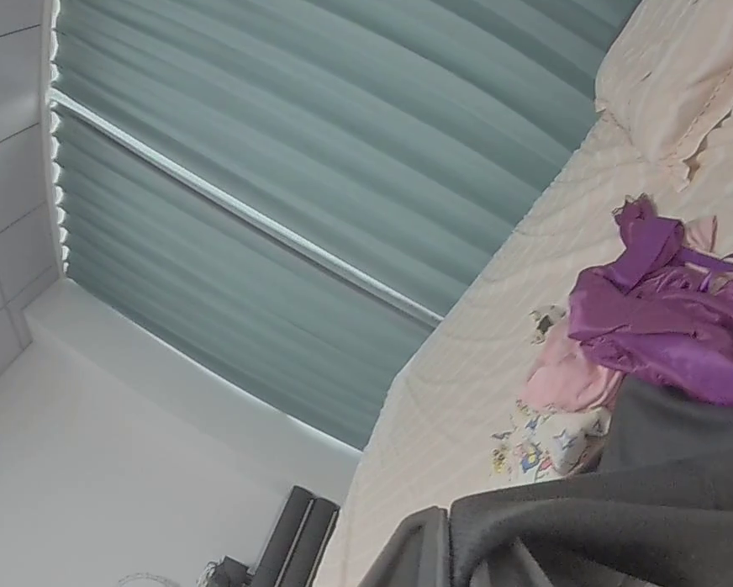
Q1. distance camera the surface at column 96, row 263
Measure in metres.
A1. 2.99 m

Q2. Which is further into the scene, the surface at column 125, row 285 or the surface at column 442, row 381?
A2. the surface at column 125, row 285

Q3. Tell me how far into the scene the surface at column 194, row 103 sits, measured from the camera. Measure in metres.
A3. 1.92 m

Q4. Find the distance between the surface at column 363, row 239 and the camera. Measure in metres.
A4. 2.07 m

